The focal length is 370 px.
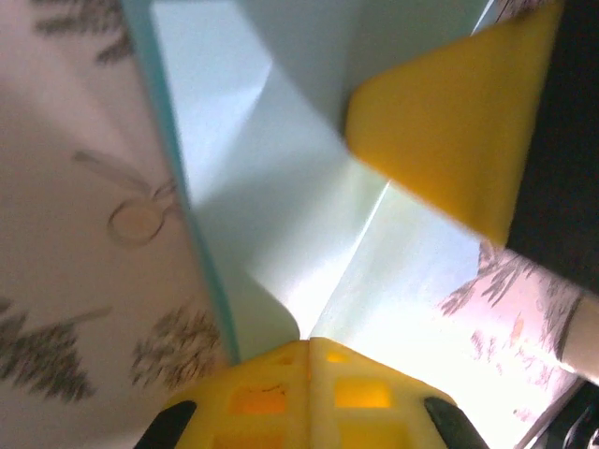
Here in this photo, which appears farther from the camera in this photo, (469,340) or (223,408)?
(469,340)

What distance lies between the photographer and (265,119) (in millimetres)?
70

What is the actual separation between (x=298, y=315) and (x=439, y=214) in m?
0.055

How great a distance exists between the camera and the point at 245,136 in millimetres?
69

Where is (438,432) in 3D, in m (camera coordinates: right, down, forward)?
(0.020, 0.031, 0.054)

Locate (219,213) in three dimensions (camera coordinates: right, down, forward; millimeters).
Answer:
(-16, -2, 70)

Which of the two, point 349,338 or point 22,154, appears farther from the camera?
point 349,338

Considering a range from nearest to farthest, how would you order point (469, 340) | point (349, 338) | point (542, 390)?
1. point (349, 338)
2. point (469, 340)
3. point (542, 390)

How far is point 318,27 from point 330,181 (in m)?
0.032

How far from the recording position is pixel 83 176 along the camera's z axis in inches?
2.17

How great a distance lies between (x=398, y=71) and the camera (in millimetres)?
66

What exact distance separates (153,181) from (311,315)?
51 mm

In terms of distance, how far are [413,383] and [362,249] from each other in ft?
0.121

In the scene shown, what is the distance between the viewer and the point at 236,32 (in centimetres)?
6.2

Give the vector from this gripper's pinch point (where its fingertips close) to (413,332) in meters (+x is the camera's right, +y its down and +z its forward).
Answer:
(0.036, 0.002, 0.029)

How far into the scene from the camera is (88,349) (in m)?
0.063

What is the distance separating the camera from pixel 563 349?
0.747 feet

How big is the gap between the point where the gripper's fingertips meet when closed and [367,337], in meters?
0.023

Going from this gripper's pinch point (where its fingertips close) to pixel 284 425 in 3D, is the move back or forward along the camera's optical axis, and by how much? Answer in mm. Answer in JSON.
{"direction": "back", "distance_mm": 37}

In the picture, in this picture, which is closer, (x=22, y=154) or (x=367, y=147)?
(x=22, y=154)

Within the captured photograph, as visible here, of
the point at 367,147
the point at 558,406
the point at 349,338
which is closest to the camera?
the point at 367,147

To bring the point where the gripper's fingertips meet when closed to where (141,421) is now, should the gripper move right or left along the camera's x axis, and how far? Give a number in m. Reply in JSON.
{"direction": "left", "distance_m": 0.034}

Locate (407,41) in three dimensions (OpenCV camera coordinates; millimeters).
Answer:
(25, -43, 86)

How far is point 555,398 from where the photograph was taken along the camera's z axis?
26.1 centimetres

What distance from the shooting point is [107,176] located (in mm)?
57

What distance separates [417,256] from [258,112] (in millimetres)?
69

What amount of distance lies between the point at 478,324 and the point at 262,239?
0.117 m
